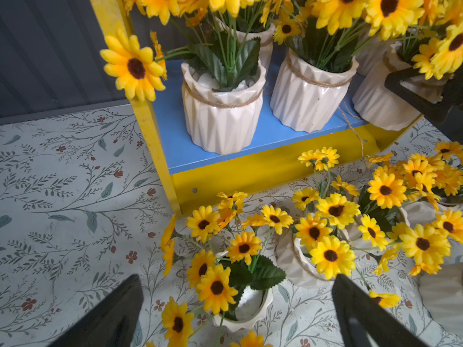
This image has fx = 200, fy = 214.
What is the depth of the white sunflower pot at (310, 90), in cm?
24.6
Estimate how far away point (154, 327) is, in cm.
26.0
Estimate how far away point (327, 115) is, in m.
0.26
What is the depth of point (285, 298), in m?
0.30
